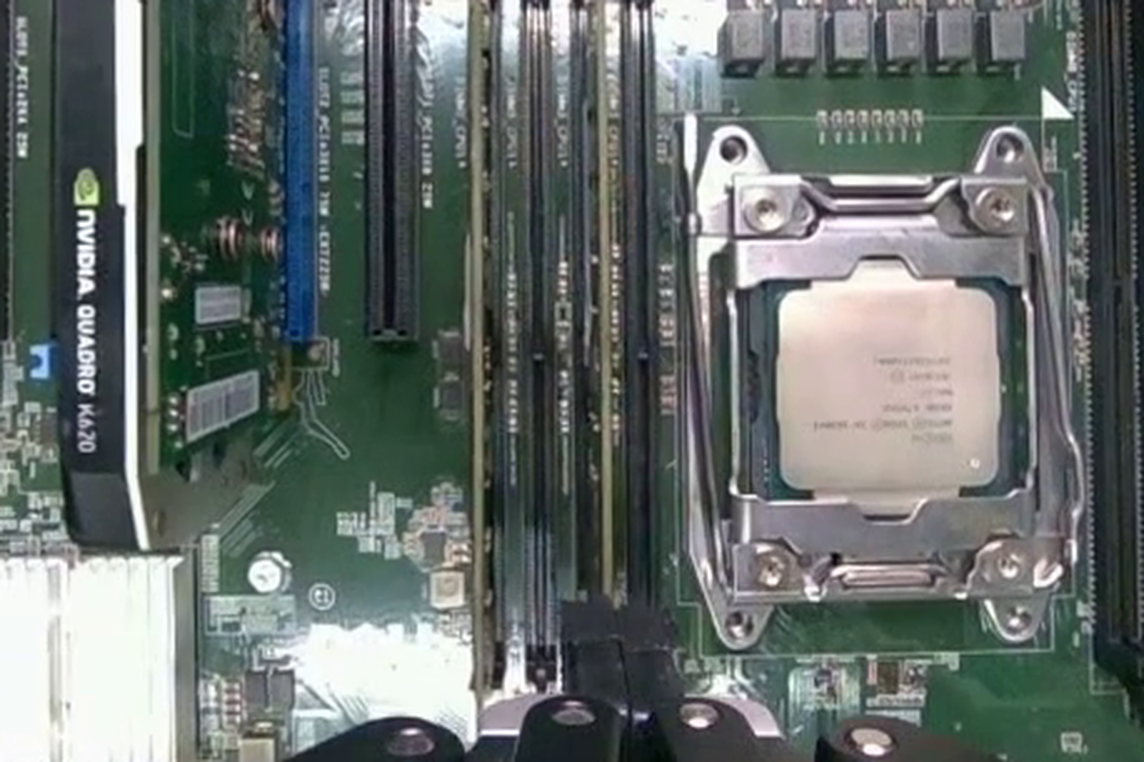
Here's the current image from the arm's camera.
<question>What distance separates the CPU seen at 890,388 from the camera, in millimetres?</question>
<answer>191 millimetres</answer>
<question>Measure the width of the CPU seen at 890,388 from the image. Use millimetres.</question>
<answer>44 millimetres</answer>
